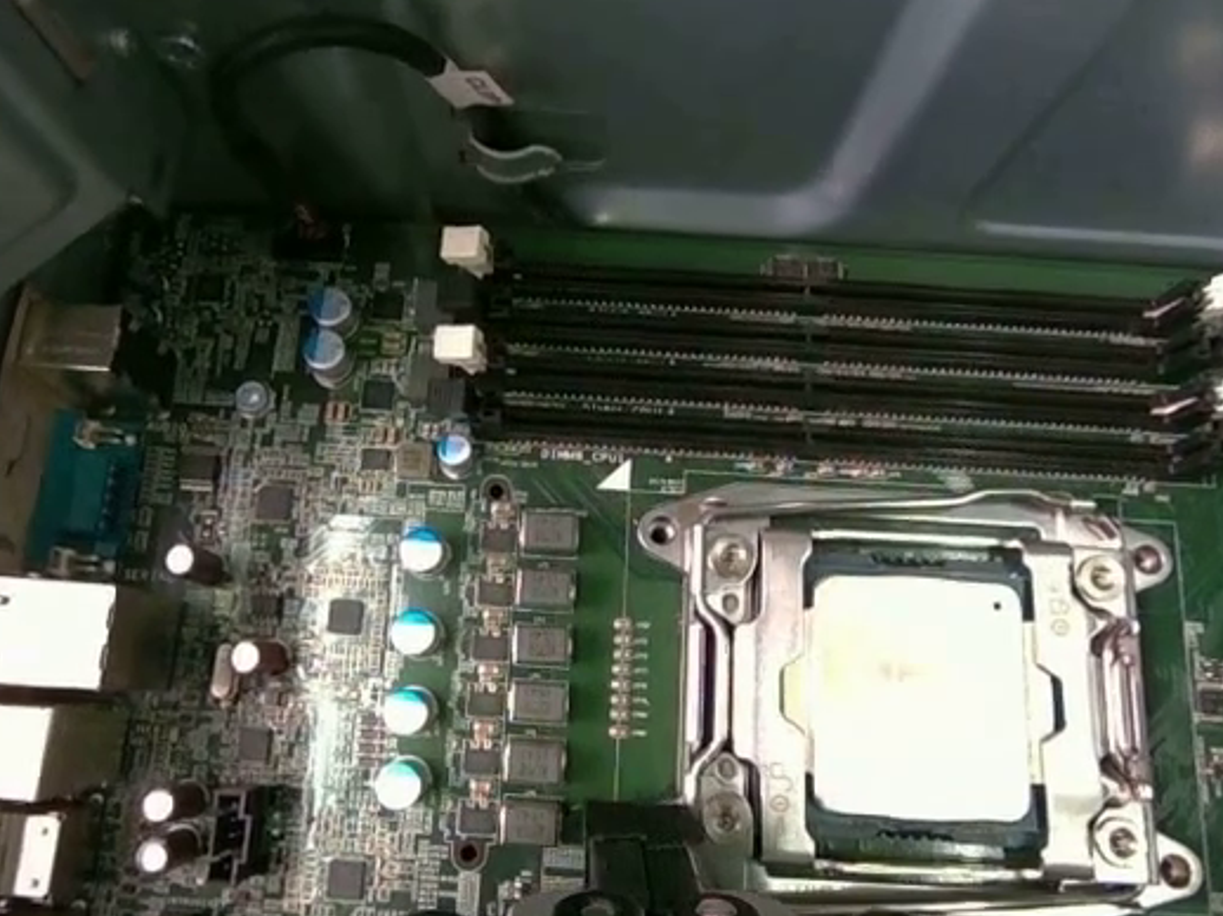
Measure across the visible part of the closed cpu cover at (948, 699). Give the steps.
Physical size ~ 8.3 cm
Edge pixels: (685, 699), (1143, 699)
Apparent size = 1143 - 685 = 458 px
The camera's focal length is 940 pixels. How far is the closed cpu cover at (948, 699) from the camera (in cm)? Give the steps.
Distance = focal length * physical size / apparent size = 940 * 8.3 / 458 = 17.0 cm
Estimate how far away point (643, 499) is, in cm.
18.2
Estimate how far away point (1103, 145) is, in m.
0.160
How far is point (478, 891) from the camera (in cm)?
16.5
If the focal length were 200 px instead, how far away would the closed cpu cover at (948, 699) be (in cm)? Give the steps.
Distance = focal length * physical size / apparent size = 200 * 8.3 / 458 = 3.6 cm
